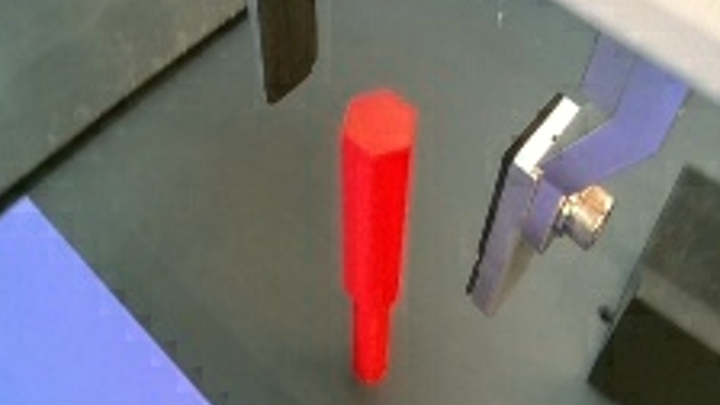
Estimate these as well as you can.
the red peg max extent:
9.6 centimeters
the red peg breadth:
1.8 centimeters
